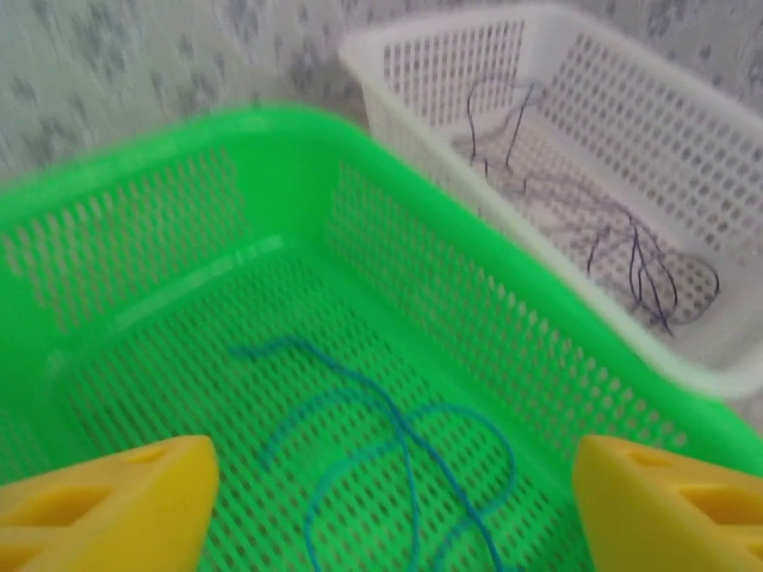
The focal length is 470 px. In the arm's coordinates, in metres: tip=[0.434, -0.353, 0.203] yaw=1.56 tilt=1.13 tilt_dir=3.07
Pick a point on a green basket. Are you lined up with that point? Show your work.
Green basket: pixel (477, 237)
Where the gripper would land if lowered straight down: below the image
Offset right in the image ≈ 0.056 m
Offset up in the image ≈ 0.149 m
Image right, in the arm's axes = (cos(yaw), sin(yaw)) = (cos(1.56), sin(1.56)) = (0.011, 1.000)
Image up, in the arm's axes = (-sin(yaw), cos(yaw)) = (-1.000, 0.011)
Move = offset right · image right + offset up · image up = 0.056 · (0.011, 1.000) + 0.149 · (-1.000, 0.011) = (-0.148, 0.058) m
New position = tip + move = (0.434, -0.353) + (-0.148, 0.058) = (0.286, -0.295) m
Distance to move = √((-0.148)² + 0.058²) = 0.159 m
Lined up (within 0.02 m)? 0.159 ≥ 0.02, so no
